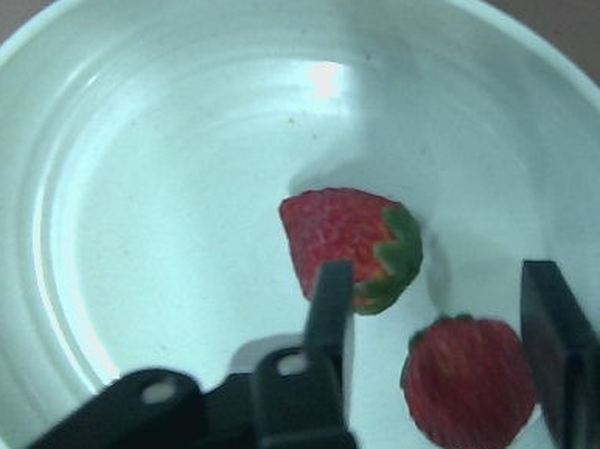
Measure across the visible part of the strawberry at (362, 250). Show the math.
Real span ≈ 3.1 cm
Opposite edges: (291, 250), (422, 250)
Span in the image = 422 - 291 = 131 px
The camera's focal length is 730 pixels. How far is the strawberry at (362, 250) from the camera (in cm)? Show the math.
Depth = focal length · real span / span in the image = 730 · 3.1 / 131 = 17.3 cm
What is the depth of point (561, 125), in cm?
16.6
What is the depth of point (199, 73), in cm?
18.1
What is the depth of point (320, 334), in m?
0.12
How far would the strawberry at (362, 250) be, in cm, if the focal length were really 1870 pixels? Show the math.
Depth = focal length · real span / span in the image = 1870 · 3.1 / 131 = 44.3 cm
